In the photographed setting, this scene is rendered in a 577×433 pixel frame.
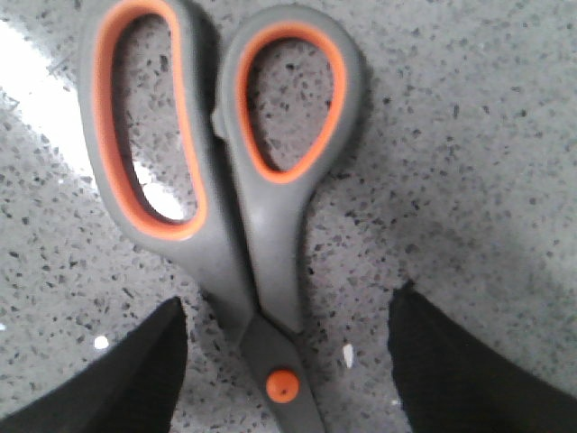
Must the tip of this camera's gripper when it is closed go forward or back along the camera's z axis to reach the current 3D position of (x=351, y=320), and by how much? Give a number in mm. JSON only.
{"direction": "forward", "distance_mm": 24}

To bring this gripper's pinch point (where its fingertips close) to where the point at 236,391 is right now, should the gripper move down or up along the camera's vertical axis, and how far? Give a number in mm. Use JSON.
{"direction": "down", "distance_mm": 27}

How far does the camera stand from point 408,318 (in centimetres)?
10.1

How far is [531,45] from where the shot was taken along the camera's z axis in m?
0.136

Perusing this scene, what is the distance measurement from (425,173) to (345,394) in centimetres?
7.5

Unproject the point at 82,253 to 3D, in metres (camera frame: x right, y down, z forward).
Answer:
(-0.062, 0.014, 0.131)

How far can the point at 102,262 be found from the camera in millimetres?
132

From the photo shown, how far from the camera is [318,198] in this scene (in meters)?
0.136

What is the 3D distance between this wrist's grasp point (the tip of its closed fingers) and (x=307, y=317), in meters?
0.023

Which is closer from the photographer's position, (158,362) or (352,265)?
(158,362)

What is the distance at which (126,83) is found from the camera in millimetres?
127

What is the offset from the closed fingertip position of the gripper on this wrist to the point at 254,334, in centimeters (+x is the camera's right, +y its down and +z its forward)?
(-1.2, 0.6, 1.4)

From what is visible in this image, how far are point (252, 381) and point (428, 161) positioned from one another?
0.089 m

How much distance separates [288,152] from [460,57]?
59 millimetres

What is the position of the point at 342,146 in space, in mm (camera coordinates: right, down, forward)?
(14, -17, 126)

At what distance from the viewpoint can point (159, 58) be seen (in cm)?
12.7

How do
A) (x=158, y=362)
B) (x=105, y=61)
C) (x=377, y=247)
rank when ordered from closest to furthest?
1. (x=158, y=362)
2. (x=105, y=61)
3. (x=377, y=247)

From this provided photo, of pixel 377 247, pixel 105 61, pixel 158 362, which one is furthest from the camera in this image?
pixel 377 247

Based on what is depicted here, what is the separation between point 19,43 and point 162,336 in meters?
0.092

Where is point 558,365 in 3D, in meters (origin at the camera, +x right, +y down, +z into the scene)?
(0.090, 0.053, 0.150)

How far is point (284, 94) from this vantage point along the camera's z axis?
13.1 cm

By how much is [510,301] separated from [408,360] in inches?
2.42

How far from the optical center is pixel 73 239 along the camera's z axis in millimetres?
131

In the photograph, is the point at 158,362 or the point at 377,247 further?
the point at 377,247

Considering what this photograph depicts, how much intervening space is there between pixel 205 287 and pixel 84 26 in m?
0.080

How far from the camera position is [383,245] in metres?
0.139

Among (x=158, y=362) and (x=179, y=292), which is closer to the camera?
(x=158, y=362)
